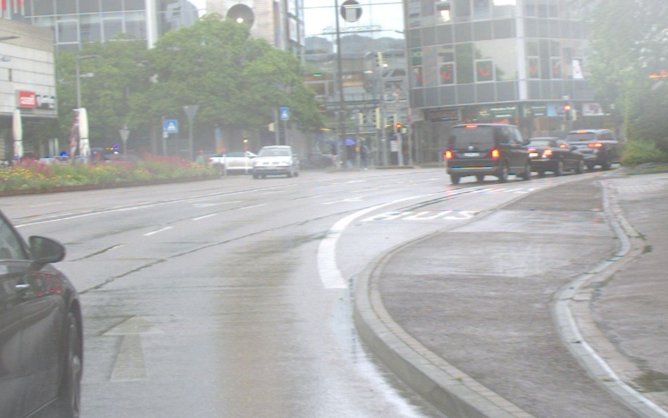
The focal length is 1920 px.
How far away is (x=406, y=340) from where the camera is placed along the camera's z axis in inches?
521

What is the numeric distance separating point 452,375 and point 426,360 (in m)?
1.19

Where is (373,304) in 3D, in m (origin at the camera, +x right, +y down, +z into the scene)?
(0.32, 0.79, 15.98)

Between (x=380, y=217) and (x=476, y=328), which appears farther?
(x=380, y=217)

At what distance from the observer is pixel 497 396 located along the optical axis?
1035 cm

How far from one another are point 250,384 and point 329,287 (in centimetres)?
782

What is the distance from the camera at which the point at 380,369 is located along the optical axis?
12835 mm

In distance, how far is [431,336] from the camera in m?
13.3

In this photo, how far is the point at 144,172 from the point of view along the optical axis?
75.1 m

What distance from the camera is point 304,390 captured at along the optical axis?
11.9 metres

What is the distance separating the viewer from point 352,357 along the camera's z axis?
13.6 m

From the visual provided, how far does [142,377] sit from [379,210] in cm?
2699

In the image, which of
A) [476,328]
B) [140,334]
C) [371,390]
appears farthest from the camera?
[140,334]

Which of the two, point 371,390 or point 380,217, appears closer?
point 371,390

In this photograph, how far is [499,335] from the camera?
13737mm

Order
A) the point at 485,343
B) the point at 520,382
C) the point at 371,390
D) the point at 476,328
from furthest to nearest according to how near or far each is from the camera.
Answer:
the point at 476,328 → the point at 485,343 → the point at 371,390 → the point at 520,382

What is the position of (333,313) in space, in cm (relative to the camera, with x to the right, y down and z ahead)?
(0, 92, 1712)

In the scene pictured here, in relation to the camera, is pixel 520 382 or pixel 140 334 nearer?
pixel 520 382

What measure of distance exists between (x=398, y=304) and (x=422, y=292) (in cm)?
109

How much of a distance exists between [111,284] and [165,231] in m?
12.4

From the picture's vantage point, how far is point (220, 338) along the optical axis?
1501 cm

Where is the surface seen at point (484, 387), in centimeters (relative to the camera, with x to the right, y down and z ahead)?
(84, 99, 1074)

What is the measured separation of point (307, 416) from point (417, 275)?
857 centimetres
